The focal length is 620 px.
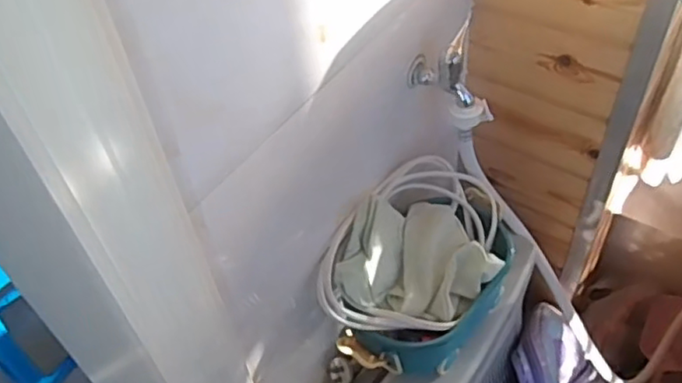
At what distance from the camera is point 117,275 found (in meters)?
0.43

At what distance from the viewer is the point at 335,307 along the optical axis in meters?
0.72

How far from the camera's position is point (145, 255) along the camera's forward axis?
17.59 inches

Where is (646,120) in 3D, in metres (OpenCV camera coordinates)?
(0.514, -0.120, 1.036)

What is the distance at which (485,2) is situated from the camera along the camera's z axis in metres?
0.80

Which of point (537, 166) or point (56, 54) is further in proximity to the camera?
point (537, 166)

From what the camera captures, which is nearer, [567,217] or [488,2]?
[488,2]

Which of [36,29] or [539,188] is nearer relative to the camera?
[36,29]

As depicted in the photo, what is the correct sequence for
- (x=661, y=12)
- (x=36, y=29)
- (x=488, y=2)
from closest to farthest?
1. (x=36, y=29)
2. (x=661, y=12)
3. (x=488, y=2)

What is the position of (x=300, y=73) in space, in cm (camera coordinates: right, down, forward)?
(-3.5, -10.4, 54.0)

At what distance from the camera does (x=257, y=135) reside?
51.7cm

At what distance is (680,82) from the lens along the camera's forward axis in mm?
906

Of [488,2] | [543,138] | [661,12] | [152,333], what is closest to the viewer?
[152,333]

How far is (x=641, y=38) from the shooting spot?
0.72m

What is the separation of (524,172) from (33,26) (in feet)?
2.52

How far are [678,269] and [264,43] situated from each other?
1251 millimetres

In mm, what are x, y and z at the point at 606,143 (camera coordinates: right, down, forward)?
(361, -65, 838)

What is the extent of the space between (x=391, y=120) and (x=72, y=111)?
1.766 ft

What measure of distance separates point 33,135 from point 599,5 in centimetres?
63.5

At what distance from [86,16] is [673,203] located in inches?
42.66

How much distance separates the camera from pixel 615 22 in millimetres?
722

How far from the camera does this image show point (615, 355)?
1.33 meters

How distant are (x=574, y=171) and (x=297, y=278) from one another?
1.391ft
